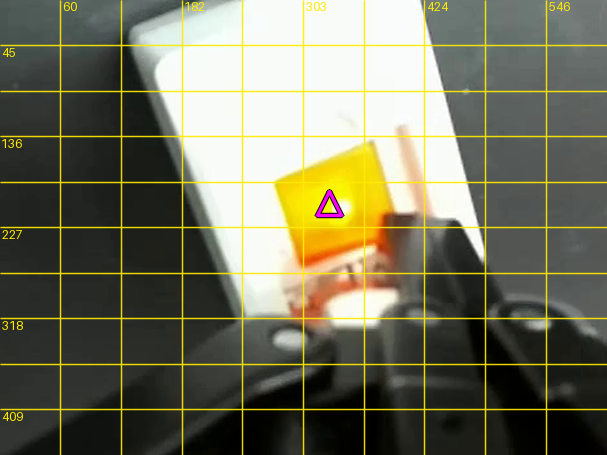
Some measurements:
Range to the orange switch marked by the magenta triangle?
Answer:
0.184 metres.
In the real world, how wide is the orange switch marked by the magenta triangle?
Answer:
0.021 metres.
